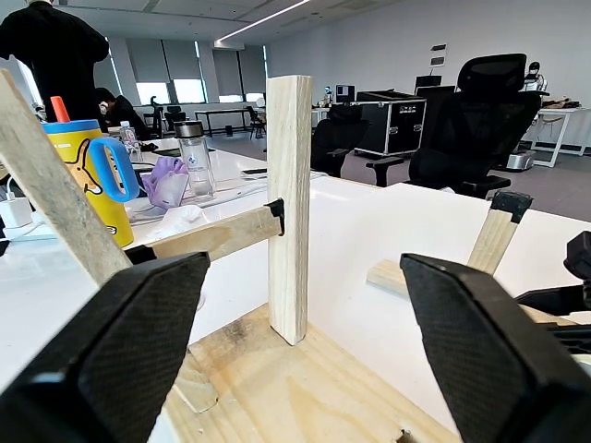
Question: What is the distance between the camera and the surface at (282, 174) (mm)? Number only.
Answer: 223

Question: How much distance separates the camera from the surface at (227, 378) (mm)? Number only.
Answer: 220

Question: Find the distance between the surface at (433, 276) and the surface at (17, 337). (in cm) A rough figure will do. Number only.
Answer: 43

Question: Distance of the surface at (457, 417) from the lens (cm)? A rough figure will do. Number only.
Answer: 7

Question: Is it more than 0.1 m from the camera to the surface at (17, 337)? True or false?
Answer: True

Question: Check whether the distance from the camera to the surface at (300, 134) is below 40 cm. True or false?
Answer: True

